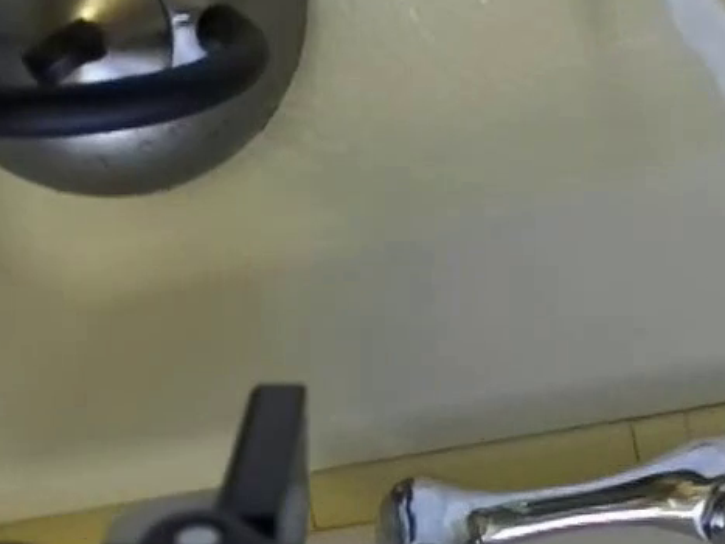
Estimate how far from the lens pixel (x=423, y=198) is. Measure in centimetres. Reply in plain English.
Pixel (x=423, y=198) sits 63.2 cm from the camera.
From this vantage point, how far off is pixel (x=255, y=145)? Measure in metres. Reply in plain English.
In this image, the depth of pixel (x=255, y=145) is roughly 0.623 m.
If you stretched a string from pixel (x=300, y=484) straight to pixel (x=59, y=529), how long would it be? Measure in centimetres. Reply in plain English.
distance from pixel (x=300, y=484) to pixel (x=59, y=529) is roughly 42.9 cm
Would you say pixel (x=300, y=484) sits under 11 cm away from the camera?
No.
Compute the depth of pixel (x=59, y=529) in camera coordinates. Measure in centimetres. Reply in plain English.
The z-distance from the camera to pixel (x=59, y=529) is 54.2 cm.
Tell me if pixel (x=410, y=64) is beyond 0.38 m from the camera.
Yes.
